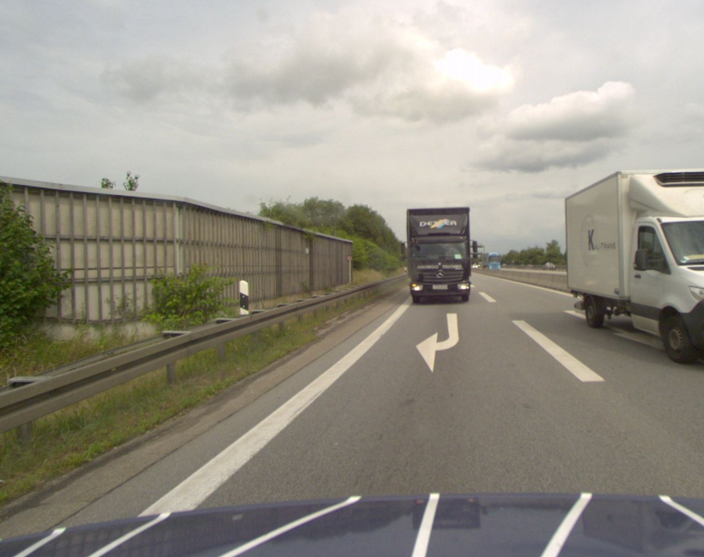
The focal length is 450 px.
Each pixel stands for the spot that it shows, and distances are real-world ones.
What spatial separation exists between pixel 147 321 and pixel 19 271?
7.18 feet

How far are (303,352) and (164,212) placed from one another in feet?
13.6

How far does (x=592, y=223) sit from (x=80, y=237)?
385 inches

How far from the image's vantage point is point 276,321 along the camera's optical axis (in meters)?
9.15

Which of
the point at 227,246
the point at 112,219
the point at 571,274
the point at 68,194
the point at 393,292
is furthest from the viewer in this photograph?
the point at 393,292

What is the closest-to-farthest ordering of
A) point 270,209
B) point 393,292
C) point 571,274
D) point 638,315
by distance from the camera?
1. point 638,315
2. point 571,274
3. point 270,209
4. point 393,292

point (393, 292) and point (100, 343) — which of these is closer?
point (100, 343)

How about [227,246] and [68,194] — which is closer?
[68,194]

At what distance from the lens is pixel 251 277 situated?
13.6 meters

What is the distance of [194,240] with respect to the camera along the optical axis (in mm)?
10870

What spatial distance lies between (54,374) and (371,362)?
4618 mm

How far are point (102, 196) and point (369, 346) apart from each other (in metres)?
5.62

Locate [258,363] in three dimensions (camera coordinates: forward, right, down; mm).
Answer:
(7775, -1417, 1380)

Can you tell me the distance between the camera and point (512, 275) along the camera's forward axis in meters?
38.4

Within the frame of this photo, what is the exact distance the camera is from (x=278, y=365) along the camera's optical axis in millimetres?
7822

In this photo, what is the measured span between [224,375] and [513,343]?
5.33 m

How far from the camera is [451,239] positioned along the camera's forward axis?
1691 cm

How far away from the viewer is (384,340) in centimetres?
996

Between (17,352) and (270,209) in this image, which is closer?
(17,352)

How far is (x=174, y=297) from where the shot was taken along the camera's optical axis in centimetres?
1007

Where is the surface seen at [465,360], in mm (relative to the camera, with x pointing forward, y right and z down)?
(7375, 1975, 1393)

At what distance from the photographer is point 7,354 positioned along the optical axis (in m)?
7.33

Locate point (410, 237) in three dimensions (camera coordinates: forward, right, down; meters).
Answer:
(18.24, 2.59, -1.70)
